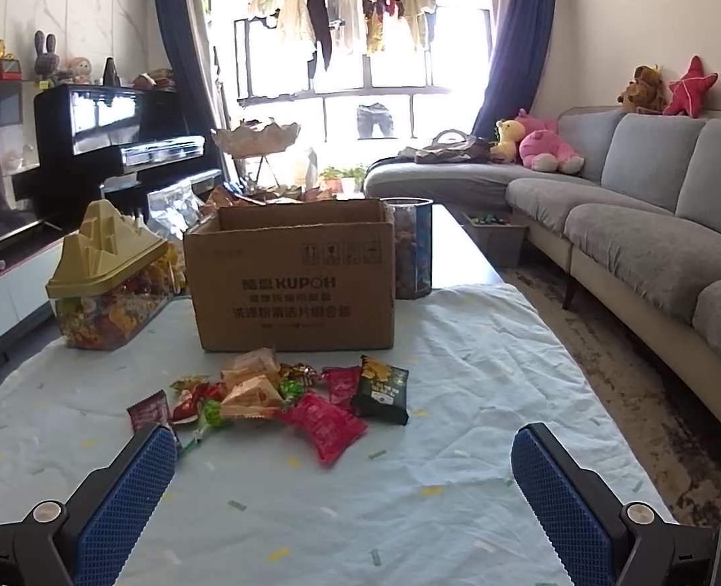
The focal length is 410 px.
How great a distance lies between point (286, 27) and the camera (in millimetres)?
3019

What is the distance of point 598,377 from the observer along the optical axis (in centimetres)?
103.0

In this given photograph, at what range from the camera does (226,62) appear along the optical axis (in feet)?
12.27

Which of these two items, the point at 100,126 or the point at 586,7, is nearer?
the point at 100,126

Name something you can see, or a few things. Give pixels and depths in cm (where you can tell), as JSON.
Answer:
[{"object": "grey sofa", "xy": [705, 257]}, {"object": "pink packet", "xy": [328, 427], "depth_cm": 31.7}, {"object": "beige mountain-shaped lid", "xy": [108, 284], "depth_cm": 45.6}, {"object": "cylindrical snack jar", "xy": [412, 254], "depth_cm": 57.9}, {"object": "pale blue cloth", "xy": [372, 544], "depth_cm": 23.3}, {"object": "open cardboard box", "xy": [295, 281], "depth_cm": 43.3}]

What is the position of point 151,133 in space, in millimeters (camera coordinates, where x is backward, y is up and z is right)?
(-2379, 1096, -1403)

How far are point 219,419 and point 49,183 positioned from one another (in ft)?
6.48

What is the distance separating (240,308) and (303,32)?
3419 millimetres

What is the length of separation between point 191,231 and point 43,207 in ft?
6.08

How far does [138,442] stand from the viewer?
0.09 metres

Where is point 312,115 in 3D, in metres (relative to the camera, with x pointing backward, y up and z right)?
(-4.202, 1.949, -0.515)

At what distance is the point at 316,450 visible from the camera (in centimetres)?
32.1

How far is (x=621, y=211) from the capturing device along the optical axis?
1095 mm

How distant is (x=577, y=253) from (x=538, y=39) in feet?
6.87

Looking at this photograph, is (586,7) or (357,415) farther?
(586,7)

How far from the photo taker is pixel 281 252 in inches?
16.51

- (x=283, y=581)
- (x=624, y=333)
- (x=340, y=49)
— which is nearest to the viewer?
(x=283, y=581)

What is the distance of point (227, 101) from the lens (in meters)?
3.87
